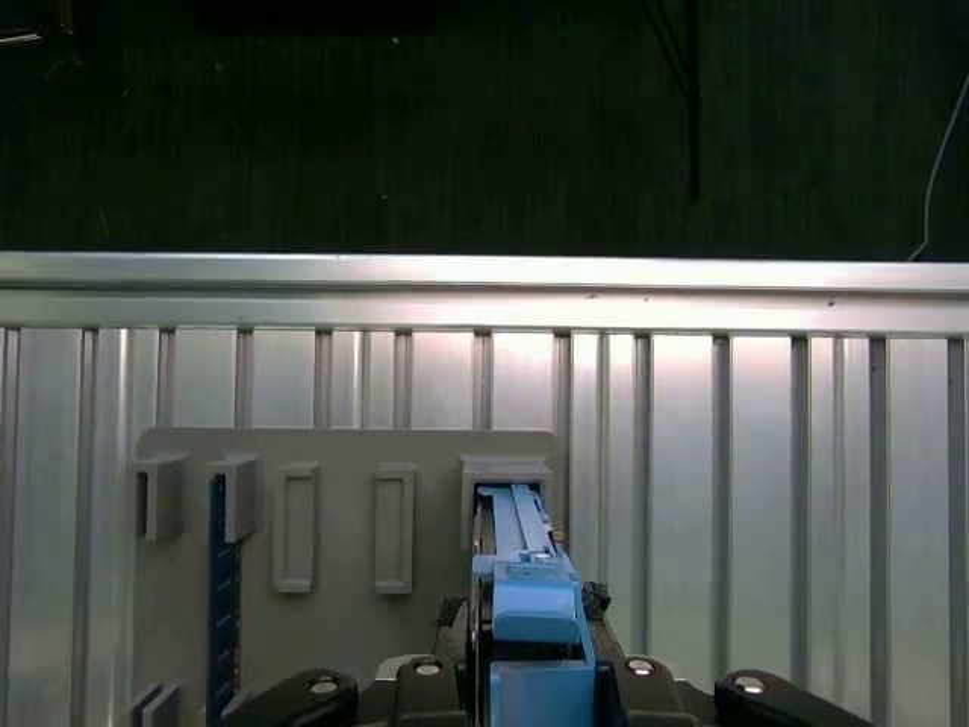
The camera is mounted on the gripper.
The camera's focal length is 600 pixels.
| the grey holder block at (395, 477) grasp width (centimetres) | 2 |
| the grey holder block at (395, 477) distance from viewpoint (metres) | 0.28 |
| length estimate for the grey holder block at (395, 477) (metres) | 0.06 |
